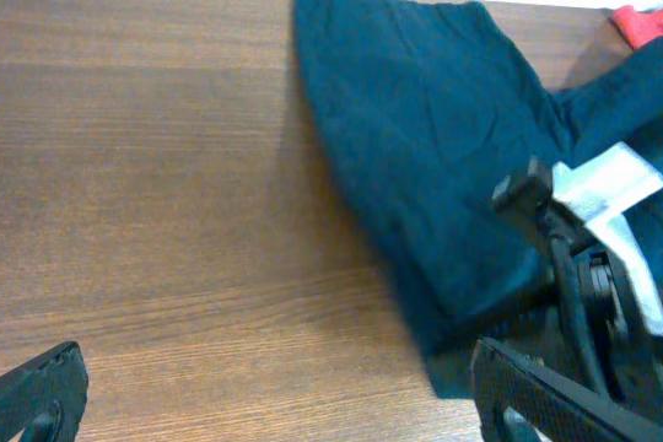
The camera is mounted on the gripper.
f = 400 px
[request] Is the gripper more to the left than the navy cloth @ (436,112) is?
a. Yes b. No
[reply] a
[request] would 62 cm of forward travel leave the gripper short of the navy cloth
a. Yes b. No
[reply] b
